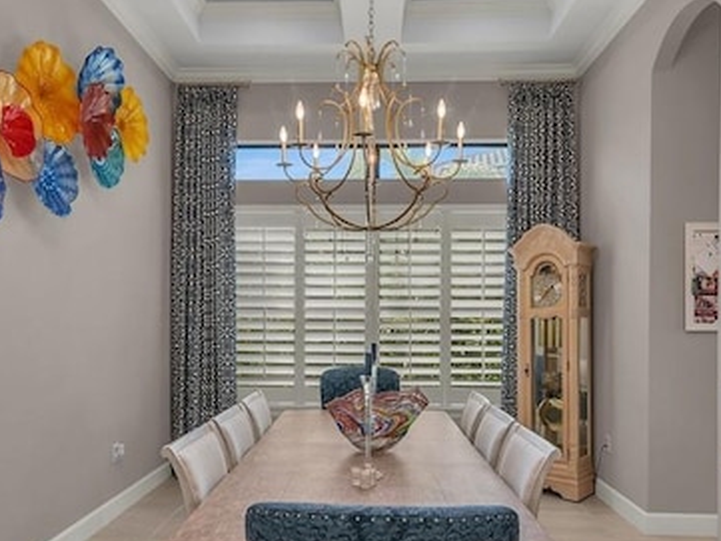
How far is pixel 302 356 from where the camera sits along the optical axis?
5.45 meters

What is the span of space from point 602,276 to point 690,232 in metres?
0.91

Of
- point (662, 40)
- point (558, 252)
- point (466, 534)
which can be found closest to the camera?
point (466, 534)

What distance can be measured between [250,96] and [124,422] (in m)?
2.87

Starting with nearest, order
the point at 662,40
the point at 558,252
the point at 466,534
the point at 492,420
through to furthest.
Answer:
the point at 466,534 < the point at 492,420 < the point at 662,40 < the point at 558,252

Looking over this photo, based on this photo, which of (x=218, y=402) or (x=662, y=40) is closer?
(x=662, y=40)

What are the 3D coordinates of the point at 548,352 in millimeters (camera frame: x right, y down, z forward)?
(1428, 631, 4809)

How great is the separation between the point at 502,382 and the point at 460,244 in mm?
1215

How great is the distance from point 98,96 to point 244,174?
6.30ft

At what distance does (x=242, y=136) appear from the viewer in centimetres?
553

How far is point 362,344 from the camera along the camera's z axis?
17.9 feet

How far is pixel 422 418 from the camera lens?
11.3 feet

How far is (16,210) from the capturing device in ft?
10.2

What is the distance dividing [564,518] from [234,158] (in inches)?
149

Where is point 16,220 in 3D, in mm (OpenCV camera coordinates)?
(-1655, -233, 3113)

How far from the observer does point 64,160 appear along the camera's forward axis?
135 inches

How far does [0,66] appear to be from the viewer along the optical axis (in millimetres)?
3021

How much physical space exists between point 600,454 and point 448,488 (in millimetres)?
3034

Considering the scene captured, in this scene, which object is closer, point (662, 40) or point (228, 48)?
point (662, 40)

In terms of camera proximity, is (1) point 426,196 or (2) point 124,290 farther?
(1) point 426,196

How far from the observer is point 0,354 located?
295 centimetres

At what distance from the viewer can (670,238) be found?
12.9ft

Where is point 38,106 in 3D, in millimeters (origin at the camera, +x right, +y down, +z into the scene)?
(-1582, -796, 3227)
